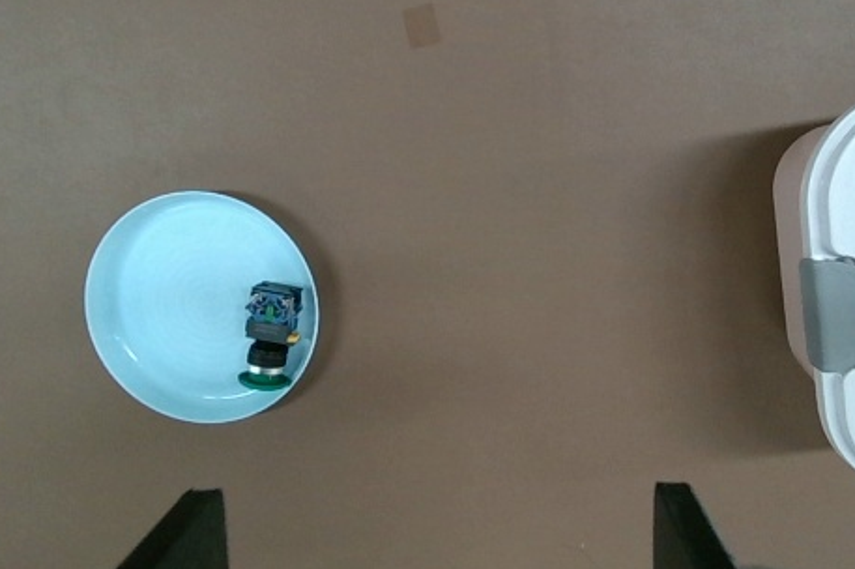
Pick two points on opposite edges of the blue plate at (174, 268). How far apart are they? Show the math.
Actual size ≈ 18.1 cm
Opposite edges: (123, 386), (280, 229)
Apparent size = √((280 − 123)² + (386 − 229)²) = 222 px
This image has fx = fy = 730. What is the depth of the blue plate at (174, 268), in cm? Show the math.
Depth = focal length × actual size / apparent size = 730 × 18.1 / 222 = 59.5 cm
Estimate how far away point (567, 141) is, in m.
0.550
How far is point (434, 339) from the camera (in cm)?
57.5
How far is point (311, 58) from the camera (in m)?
0.550
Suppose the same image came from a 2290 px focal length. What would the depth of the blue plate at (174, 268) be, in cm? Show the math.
Depth = focal length × actual size / apparent size = 2290 × 18.1 / 222 = 186.7 cm
